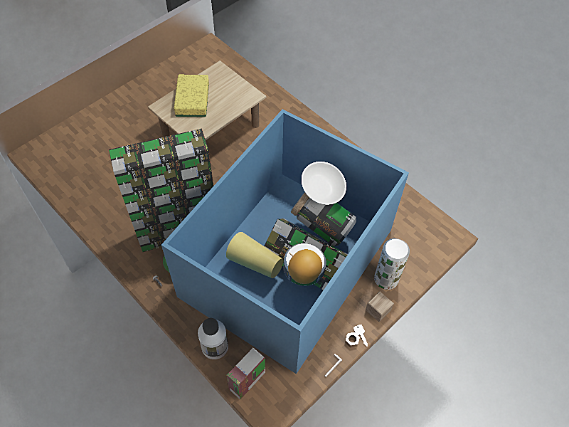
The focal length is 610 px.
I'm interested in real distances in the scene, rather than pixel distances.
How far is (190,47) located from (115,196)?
527mm

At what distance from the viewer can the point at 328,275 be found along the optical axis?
1.26m

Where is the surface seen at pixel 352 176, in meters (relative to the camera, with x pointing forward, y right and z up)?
(1.308, 0.146, 0.080)

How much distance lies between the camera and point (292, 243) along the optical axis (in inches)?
50.66

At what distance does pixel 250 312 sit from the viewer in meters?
1.09

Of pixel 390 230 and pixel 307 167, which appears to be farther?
pixel 390 230

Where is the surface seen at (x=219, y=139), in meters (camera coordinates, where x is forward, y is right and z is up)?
(1.527, -0.163, 0.186)

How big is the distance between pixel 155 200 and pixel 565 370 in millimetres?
1377

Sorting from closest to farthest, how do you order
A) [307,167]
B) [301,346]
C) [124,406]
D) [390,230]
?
[301,346], [307,167], [390,230], [124,406]

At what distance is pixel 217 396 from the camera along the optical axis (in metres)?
1.79

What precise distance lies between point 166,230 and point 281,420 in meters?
0.46

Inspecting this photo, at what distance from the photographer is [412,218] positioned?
140.8 cm

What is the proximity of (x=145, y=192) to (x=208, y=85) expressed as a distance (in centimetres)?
41.5

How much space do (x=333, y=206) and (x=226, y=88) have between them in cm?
43.2

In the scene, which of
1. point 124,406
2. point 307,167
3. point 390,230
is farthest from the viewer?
point 124,406

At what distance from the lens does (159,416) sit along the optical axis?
175.6cm

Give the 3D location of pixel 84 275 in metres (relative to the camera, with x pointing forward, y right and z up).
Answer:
(1.999, -0.657, -0.202)

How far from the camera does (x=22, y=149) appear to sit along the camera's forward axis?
1498 millimetres

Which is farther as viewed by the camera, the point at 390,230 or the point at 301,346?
the point at 390,230

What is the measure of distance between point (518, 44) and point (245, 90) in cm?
166.6

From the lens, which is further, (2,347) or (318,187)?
(2,347)

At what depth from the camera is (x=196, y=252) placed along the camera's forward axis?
4.086 feet

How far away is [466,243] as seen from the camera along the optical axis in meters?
1.37
